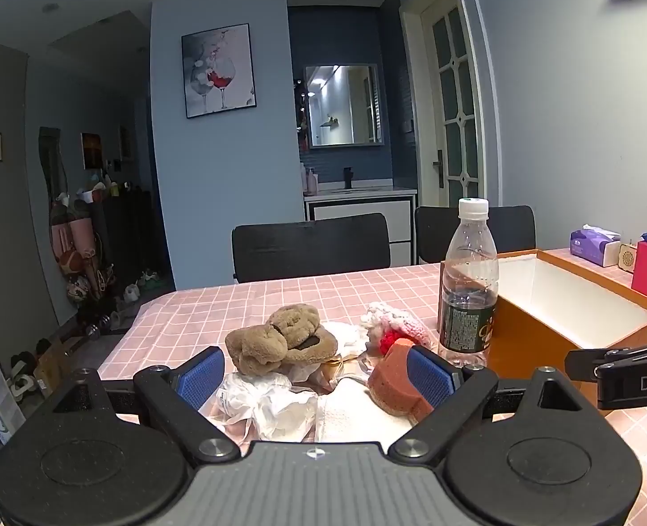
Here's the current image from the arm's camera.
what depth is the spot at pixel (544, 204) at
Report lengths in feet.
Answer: 3.4
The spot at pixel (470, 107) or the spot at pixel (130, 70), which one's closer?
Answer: spot at pixel (470, 107)
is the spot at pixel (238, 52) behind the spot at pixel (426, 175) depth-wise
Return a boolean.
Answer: false
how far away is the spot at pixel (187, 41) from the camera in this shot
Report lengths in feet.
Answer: 5.5
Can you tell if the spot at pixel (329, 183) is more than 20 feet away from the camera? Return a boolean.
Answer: false
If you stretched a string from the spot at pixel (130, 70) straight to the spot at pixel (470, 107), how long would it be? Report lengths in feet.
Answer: 11.6
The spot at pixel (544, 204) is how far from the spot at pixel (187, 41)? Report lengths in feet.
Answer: 7.2
